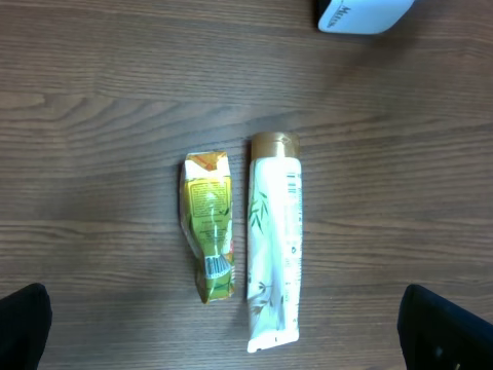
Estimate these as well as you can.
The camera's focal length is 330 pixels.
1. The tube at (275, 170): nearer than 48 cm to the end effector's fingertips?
yes
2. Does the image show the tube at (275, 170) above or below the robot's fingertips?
above
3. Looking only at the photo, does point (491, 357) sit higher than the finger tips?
no
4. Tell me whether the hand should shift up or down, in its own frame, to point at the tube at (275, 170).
down
